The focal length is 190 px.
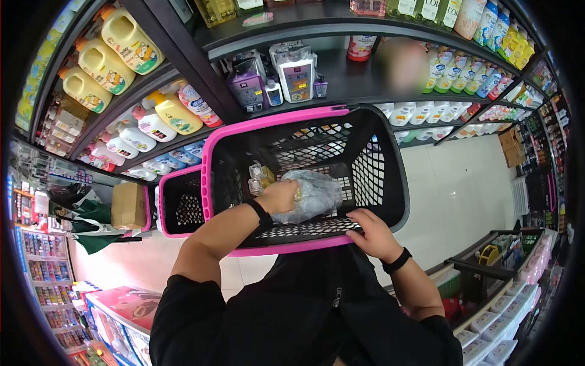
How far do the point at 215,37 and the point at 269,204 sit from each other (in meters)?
0.435

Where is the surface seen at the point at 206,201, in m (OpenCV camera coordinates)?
(-0.243, 0.061, 0.485)

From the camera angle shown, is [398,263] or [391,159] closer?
[398,263]

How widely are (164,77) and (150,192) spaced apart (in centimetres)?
99.2

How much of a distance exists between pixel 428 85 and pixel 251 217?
757 mm

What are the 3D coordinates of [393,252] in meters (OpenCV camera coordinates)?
(0.217, 0.157, 0.343)

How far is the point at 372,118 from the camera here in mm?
499

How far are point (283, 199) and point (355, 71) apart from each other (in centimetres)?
63.3

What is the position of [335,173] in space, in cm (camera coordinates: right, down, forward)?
(20.5, -3.3, 90.9)

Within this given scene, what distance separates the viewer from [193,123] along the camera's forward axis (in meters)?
0.584

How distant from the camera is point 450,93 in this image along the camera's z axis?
1.837 ft

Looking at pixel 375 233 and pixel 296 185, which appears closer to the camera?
pixel 375 233

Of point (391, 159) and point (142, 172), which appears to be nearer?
point (391, 159)

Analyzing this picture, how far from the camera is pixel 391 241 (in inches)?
13.85

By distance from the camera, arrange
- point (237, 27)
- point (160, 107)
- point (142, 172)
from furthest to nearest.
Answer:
point (142, 172), point (160, 107), point (237, 27)

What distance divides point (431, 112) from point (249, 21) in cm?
97.3

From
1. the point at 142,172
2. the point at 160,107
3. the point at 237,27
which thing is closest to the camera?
the point at 237,27

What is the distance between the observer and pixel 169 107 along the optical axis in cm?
46.2

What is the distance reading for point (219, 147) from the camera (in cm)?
60.9

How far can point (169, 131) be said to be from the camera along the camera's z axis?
57.2 centimetres

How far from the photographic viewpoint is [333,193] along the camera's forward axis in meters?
0.875

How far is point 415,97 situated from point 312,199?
0.644 meters

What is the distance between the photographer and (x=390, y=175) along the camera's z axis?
1.657 ft
